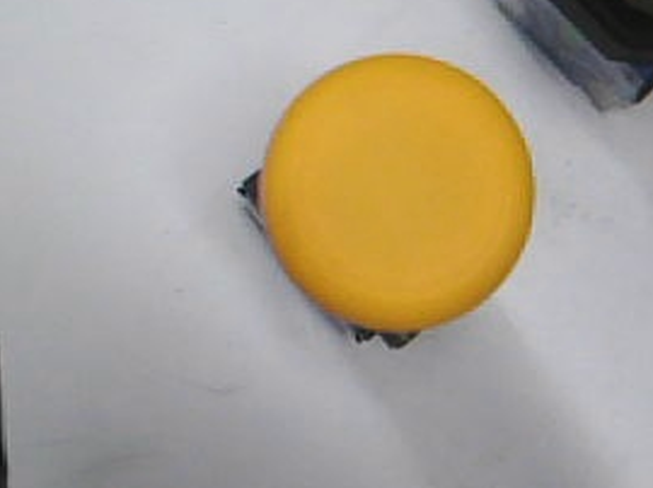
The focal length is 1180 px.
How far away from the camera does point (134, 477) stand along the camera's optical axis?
0.228m

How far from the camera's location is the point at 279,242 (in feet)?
0.527

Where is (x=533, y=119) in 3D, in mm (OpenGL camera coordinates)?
(42, 25, -239)

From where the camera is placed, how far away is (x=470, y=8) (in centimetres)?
23.9

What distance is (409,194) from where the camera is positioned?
160 mm

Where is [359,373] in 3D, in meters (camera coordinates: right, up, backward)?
(0.006, -0.025, -0.233)

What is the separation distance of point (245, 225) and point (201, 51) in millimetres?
36

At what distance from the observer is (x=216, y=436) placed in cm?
23.0

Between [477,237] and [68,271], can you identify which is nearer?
[477,237]

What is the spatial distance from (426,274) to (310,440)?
0.264 ft

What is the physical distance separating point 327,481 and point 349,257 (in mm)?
84

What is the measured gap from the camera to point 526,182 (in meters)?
0.163

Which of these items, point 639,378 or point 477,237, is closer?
point 477,237

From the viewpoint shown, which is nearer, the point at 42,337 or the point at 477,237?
the point at 477,237

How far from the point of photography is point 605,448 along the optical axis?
0.770 feet

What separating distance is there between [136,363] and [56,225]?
0.030 meters

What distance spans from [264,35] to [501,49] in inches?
1.91

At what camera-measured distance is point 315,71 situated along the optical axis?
0.775 ft

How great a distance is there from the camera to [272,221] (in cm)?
16.1

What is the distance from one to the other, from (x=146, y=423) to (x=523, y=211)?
98 millimetres

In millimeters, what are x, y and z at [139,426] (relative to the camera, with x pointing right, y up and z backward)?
(-35, -34, -229)
